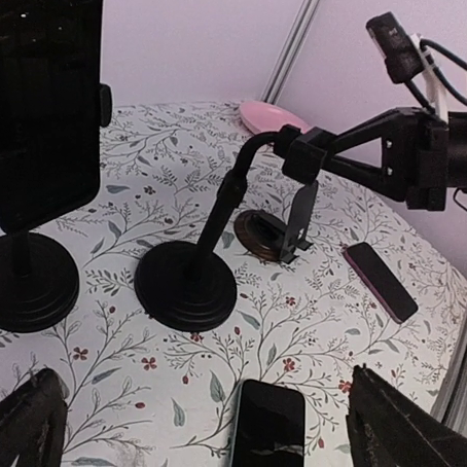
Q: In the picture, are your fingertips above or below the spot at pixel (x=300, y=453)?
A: The fingertips appear above the spot at pixel (x=300, y=453) in the picture.
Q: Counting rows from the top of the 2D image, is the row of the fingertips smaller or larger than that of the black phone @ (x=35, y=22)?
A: The row number is larger for the fingertips.
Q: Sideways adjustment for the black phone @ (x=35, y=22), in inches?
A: 3.1 in to the left, approximately.
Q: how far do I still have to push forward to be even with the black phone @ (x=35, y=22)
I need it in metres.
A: 0.096 m.
